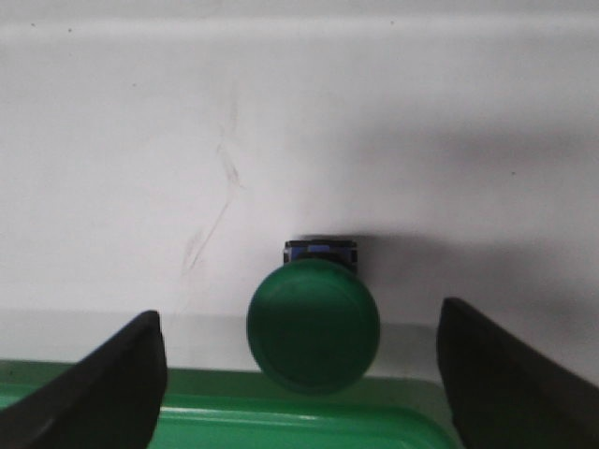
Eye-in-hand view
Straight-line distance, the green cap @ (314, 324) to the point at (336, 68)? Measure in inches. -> The distance is about 4.8 in.
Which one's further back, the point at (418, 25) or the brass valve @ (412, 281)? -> I can't tell, because I don't see any brass valve.
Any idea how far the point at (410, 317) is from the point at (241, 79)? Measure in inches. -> Roughly 5.1 in.
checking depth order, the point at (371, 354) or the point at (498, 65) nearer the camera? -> The point at (371, 354) is closer to the camera.
